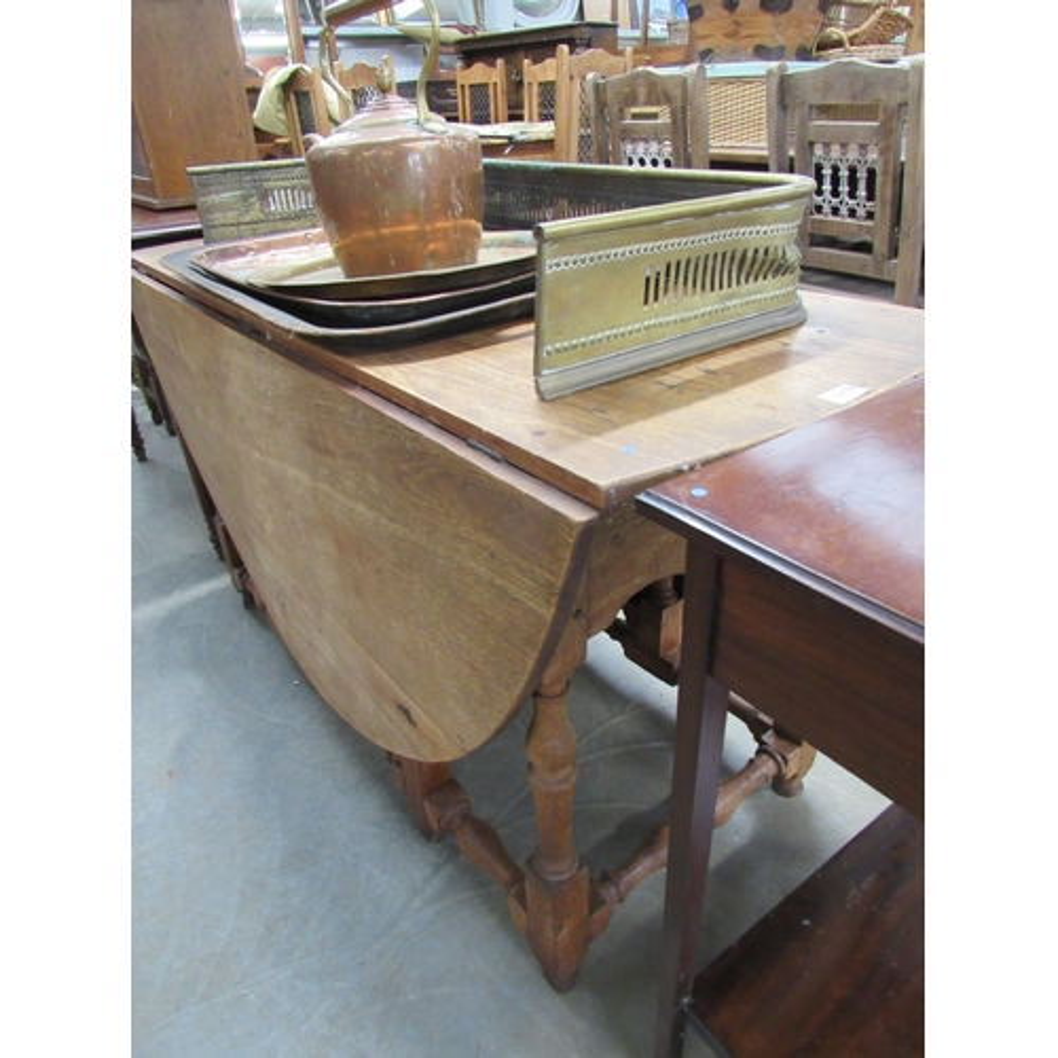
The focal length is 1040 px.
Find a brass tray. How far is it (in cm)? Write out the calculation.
Position in the image: (367, 331)
Endpoints: (163, 263), (532, 314)
Size in the image = √((532 − 163)² + (314 − 263)²) = 373 px
Physical size ≈ 58.2 cm
Distance from the camera = focal length × physical size / size in the image = 1040 × 58.2 / 373 = 162.3 cm
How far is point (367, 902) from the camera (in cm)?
204.1
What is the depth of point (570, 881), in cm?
175.1
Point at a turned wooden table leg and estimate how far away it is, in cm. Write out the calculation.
Position in the image: (555, 841)
Endpoints: (551, 680), (559, 989)
Size in the image = √((559 − 551)² + (989 − 680)²) = 309 px
Physical size ≈ 52.0 cm
Distance from the camera = focal length × physical size / size in the image = 1040 × 52.0 / 309 = 175.0 cm
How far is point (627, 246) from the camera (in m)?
1.367
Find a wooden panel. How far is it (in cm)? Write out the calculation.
Position in the image: (371, 536)
Endpoints: (134, 282), (527, 692)
Size in the image = √((527 − 134)² + (692 − 282)²) = 568 px
Physical size ≈ 89.5 cm
Distance from the camera = focal length × physical size / size in the image = 1040 × 89.5 / 568 = 163.9 cm
